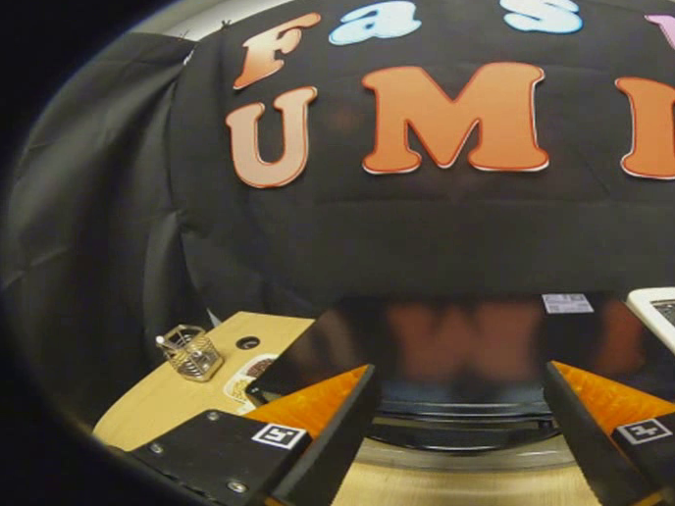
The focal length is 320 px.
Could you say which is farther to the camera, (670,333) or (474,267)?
(474,267)

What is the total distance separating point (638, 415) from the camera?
0.188ft

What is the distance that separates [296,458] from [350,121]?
0.649 m

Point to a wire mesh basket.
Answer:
(191, 352)

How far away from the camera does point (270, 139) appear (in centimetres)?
72.0

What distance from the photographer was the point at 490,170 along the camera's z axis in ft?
1.686

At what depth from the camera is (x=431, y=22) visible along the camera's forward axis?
0.473 metres

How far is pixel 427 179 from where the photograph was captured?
0.575 meters

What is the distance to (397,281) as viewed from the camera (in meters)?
0.671

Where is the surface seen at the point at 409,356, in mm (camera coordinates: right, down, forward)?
(60, 107, 271)

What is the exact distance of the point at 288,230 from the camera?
30.15 inches

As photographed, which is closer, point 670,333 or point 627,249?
point 670,333

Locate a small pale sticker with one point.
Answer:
[566, 303]

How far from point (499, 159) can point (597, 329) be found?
1.304 ft

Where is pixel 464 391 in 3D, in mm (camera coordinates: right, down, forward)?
(87, 121, 207)

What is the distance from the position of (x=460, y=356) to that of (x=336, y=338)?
0.134m

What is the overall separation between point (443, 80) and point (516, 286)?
0.488 m

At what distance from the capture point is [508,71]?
1.438 feet

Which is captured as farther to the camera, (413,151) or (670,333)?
(413,151)
